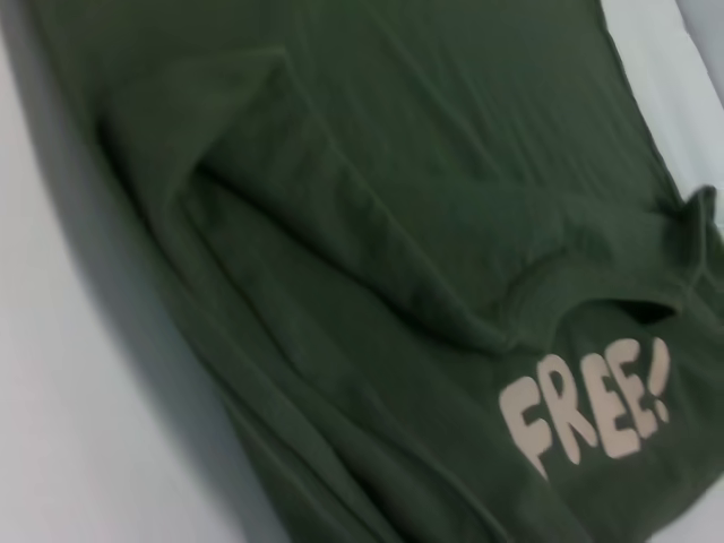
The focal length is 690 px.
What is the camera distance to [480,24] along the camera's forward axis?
41.7cm

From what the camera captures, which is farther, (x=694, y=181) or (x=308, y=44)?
(x=694, y=181)

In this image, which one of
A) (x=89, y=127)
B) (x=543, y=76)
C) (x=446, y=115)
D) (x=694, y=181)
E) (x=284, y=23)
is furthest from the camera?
(x=694, y=181)

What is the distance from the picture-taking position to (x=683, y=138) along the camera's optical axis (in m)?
0.663

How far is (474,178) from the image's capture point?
35.7cm

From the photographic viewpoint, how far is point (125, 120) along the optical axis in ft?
0.699

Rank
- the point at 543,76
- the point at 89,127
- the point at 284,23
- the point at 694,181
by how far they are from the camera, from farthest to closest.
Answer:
the point at 694,181 → the point at 543,76 → the point at 284,23 → the point at 89,127

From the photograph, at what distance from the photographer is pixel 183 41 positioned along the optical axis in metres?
0.240

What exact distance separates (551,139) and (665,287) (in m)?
0.143

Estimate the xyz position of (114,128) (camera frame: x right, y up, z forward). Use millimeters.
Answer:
(-73, 45, 211)

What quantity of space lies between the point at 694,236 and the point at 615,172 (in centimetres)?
11.3

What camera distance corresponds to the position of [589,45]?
547 mm

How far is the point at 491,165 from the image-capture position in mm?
372

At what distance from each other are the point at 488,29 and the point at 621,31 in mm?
277

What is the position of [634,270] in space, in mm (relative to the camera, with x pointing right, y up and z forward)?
(186, 3, 462)

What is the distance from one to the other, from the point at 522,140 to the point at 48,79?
278 millimetres

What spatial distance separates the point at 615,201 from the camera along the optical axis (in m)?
0.478

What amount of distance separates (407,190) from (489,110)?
106 millimetres

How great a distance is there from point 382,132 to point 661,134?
0.402 metres

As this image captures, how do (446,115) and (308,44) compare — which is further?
(446,115)

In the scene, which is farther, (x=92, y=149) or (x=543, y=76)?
(x=543, y=76)

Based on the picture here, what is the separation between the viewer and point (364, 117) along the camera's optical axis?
30.6 cm

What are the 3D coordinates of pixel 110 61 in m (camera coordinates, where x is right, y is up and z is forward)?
(-0.076, 0.067, 0.217)
